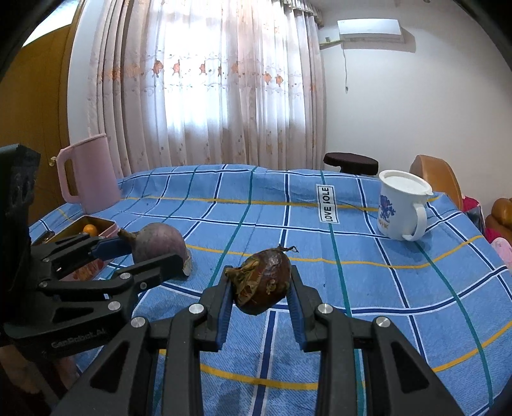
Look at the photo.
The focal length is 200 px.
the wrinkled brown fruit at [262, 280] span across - 3.3 cm
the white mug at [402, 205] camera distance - 23.7 cm
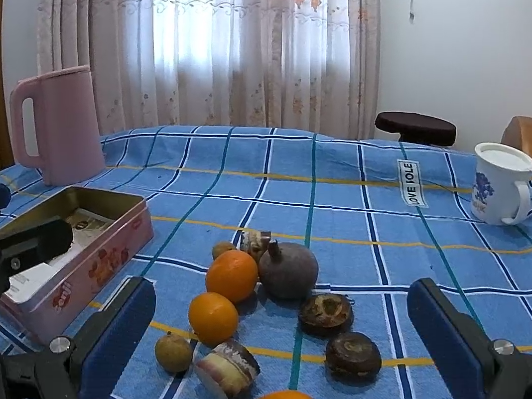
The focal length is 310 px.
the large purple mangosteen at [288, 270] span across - 5.0 cm
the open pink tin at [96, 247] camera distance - 24.2 cm
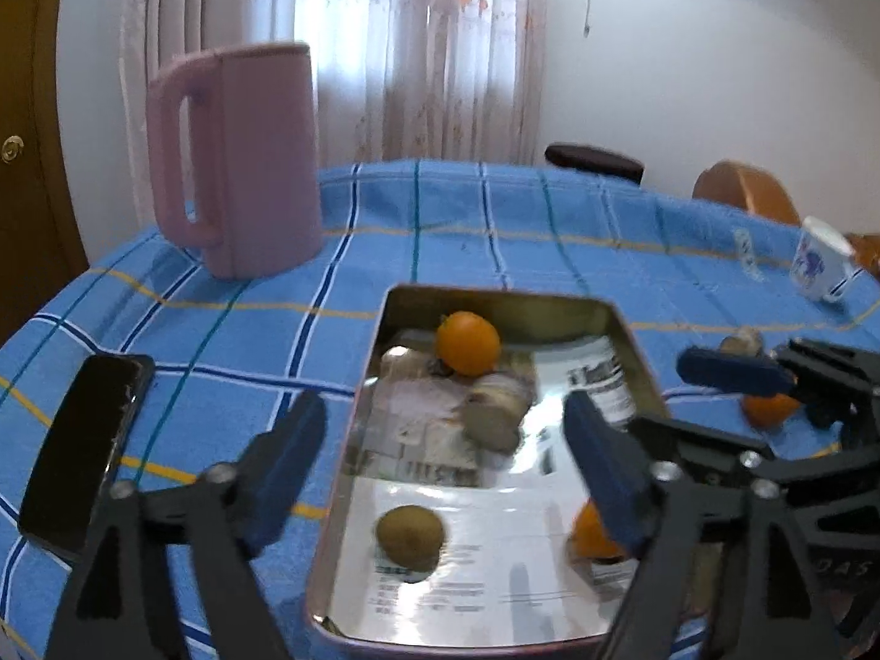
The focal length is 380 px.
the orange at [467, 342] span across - 4.2 cm
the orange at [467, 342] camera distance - 21.3 cm
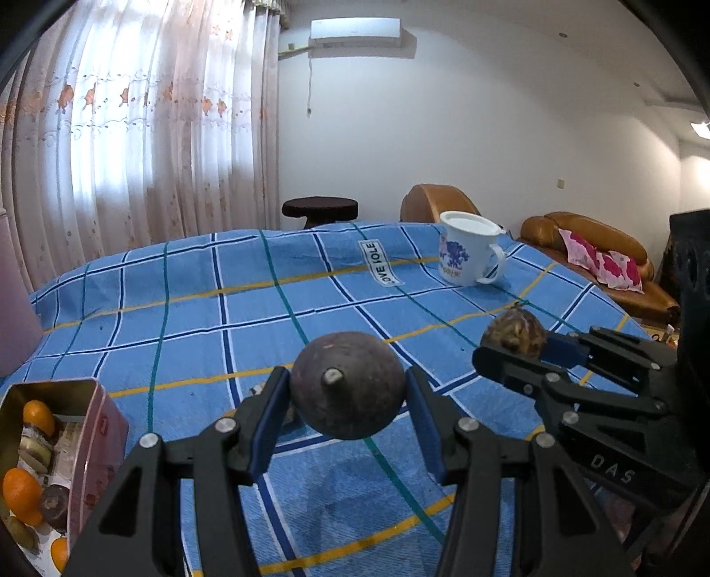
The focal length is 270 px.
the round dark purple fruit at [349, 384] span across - 4.7 cm
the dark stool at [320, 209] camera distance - 190.3 cm
